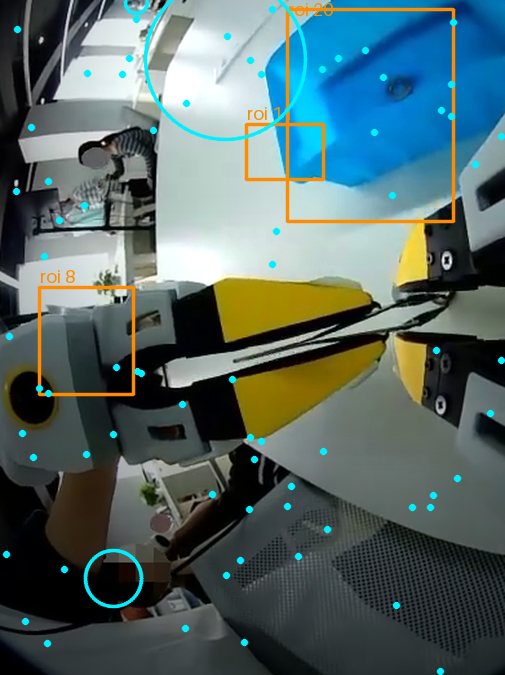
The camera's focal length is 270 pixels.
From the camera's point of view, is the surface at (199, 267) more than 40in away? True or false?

False

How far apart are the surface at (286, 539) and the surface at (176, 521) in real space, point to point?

About 137.8in apart.

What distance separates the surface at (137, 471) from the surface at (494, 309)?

Somewhere around 200.6in.

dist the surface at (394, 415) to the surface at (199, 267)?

That's roughly 14.1in.

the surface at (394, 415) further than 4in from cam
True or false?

True

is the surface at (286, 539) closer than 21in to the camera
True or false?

True

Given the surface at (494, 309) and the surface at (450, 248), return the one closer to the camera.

It looks like the surface at (450, 248) is nearer.

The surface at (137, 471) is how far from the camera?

Its depth is about 160.0in.

